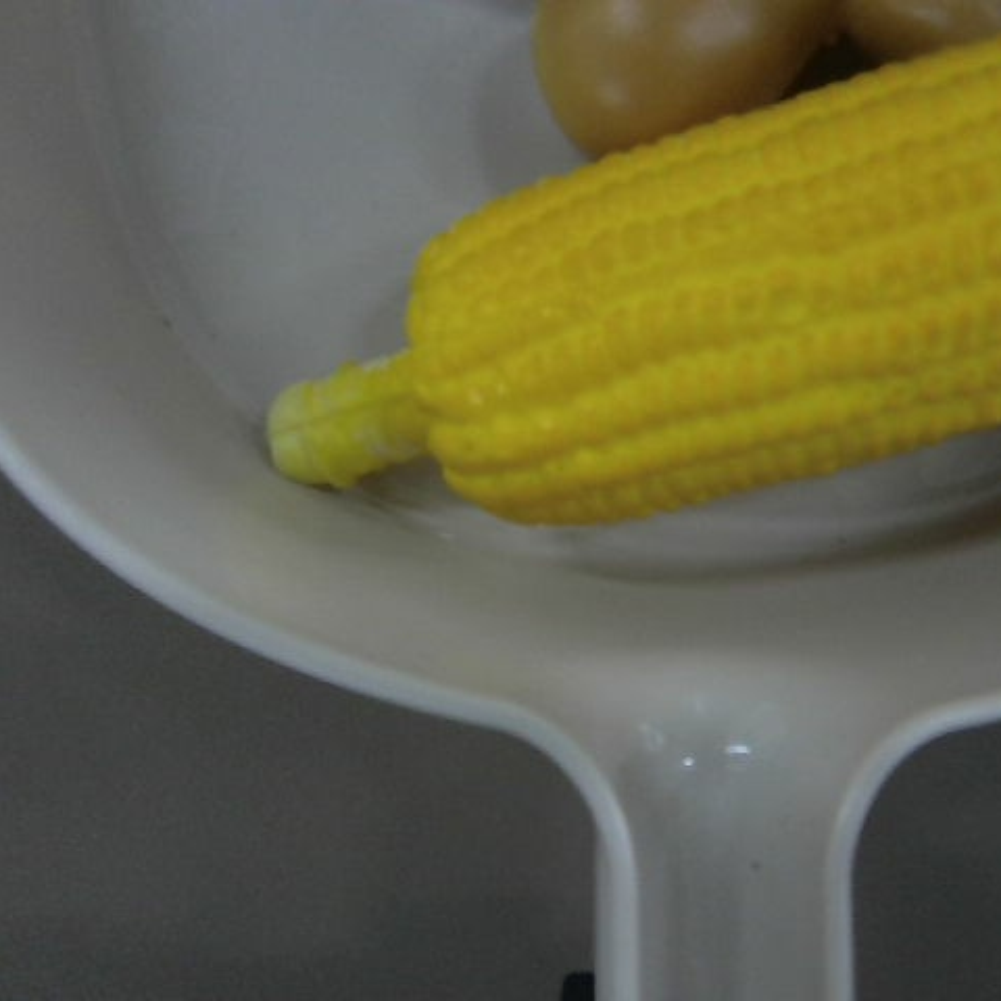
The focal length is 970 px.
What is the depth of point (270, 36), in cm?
17.8
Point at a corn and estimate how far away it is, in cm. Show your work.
Location: (910, 255)
Endpoints: (752, 113), (850, 464)
Span in the image = √((850 − 752)² + (464 − 113)²) = 364 px
Real span ≈ 5.4 cm
Depth = focal length × real span ÷ span in the image = 970 × 5.4 ÷ 364 = 14.4 cm
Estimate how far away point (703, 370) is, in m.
0.138
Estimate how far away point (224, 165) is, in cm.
17.8
